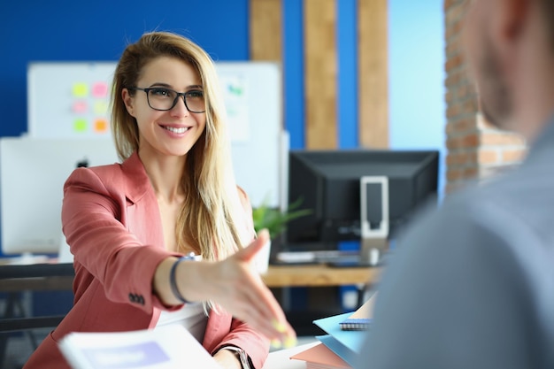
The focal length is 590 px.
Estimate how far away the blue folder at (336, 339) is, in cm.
101.6
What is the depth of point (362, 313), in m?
1.04
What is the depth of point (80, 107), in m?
4.45
